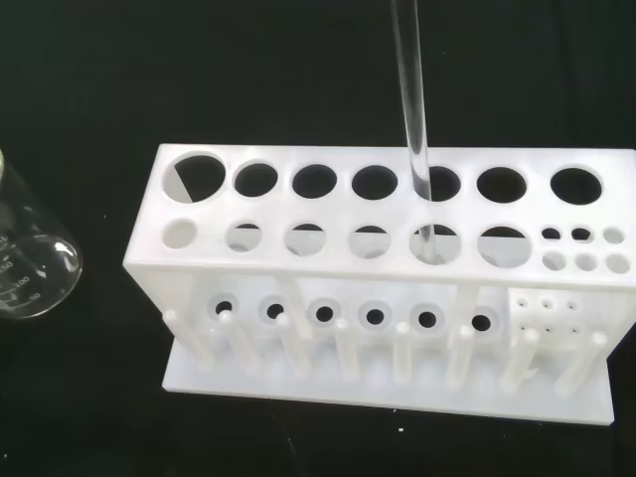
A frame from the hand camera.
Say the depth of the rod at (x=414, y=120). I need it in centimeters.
23.2 cm

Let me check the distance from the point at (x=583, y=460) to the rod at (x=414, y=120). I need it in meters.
0.187 m

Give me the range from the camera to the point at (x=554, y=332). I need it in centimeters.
31.0 cm

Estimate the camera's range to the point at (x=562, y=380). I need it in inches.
11.5 in

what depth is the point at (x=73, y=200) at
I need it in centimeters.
41.0 cm

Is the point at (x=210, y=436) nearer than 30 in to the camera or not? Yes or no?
Yes

